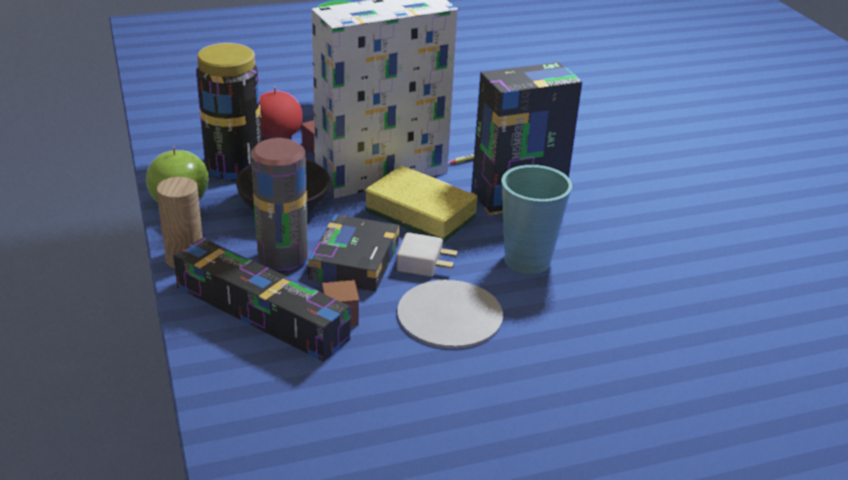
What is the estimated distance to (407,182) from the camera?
113.4cm

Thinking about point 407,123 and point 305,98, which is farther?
point 305,98

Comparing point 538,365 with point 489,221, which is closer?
point 538,365

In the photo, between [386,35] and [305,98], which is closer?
[386,35]

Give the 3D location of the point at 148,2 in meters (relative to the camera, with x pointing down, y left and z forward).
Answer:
(-0.862, 1.000, 3.586)

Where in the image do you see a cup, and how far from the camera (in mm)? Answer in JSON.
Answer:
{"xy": [533, 216], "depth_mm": 996}

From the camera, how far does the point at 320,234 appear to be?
1.093 m

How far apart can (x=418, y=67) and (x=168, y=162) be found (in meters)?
0.298

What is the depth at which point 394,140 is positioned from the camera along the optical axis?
1.153 metres

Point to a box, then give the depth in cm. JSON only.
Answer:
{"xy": [382, 89], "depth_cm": 110.8}

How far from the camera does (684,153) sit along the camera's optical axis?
1.285m

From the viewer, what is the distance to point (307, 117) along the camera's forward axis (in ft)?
4.351

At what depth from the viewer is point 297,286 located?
94.3 centimetres

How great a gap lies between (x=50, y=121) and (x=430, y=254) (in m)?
2.094

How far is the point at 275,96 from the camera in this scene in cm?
123.9

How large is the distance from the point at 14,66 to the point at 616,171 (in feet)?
8.007

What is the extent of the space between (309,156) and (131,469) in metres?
0.804

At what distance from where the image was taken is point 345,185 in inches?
45.43

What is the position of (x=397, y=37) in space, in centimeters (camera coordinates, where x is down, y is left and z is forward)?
(-22.2, 2.9, 108.2)
